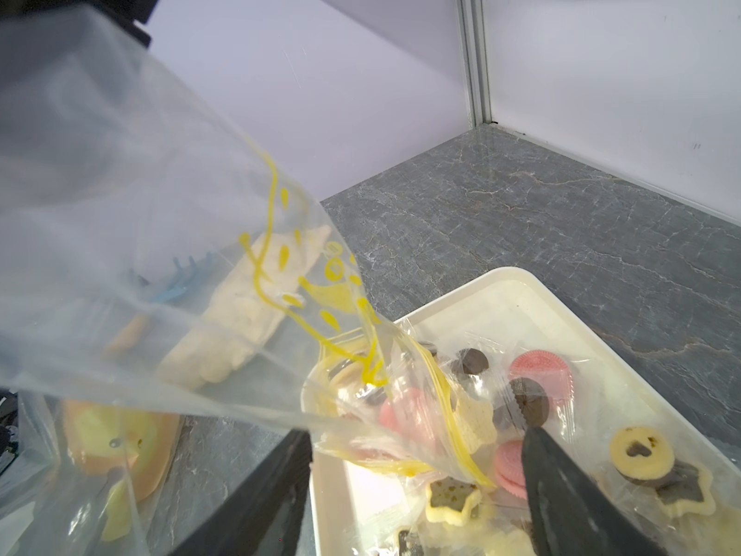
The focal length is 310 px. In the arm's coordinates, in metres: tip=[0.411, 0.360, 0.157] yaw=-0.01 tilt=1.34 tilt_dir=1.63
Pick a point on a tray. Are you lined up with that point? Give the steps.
Tray: at (505, 307)
Where the gripper would land, going straight down: (464, 533)
Offset right in the image: about 0.052 m
Offset up in the image: about 0.161 m
Image right, in the arm's axes = (cos(yaw), sin(yaw)) = (cos(-0.01), sin(-0.01)) = (1.000, -0.010)
Image up, in the arm's axes = (-sin(yaw), cos(yaw)) = (0.010, 1.000)
Move = offset right * image right + offset up * image up = 0.052 * (1.000, -0.010) + 0.161 * (0.010, 1.000) = (0.054, 0.160) m
Goal = tip + move = (0.411, 0.360) + (0.054, 0.160) = (0.465, 0.520) m
Length of the move = sqrt(0.054^2 + 0.160^2) = 0.169 m
Lined up (within 0.02 m)? 0.169 >= 0.02, so no
